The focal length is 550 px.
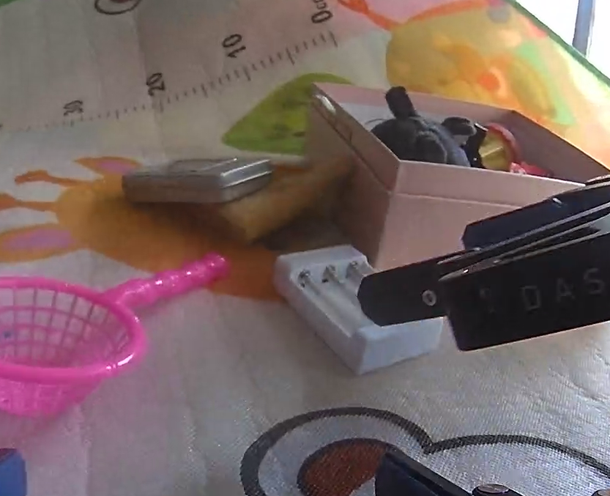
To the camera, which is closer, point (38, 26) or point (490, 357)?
point (490, 357)

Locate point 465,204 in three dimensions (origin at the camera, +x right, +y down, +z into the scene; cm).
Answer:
(8.6, -2.5, 28.5)

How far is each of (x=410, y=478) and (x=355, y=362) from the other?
0.374 feet

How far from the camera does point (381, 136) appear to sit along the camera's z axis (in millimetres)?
317

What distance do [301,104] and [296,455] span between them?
1.413 feet

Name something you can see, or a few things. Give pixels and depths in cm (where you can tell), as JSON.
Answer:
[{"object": "silver tin", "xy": [197, 179], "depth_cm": 31.2}, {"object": "pink open box", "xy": [439, 190], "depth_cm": 27.9}, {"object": "pink toy strainer", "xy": [35, 336], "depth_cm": 20.7}, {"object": "white battery holder", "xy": [351, 307]}]

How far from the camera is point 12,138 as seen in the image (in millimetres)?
493

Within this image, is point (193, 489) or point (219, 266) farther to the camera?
point (219, 266)

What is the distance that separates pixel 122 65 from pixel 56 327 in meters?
0.49

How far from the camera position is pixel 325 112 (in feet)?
1.26

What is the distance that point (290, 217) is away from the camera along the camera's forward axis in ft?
1.05

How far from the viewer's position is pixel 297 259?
27.2 centimetres

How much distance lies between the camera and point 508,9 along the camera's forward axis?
0.57m

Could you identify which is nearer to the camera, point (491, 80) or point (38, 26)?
point (491, 80)

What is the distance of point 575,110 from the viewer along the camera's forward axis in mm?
547

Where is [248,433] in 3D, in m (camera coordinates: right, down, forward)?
(-0.019, 0.067, 0.190)

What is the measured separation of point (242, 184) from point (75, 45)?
0.45 metres

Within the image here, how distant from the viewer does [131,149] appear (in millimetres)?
472
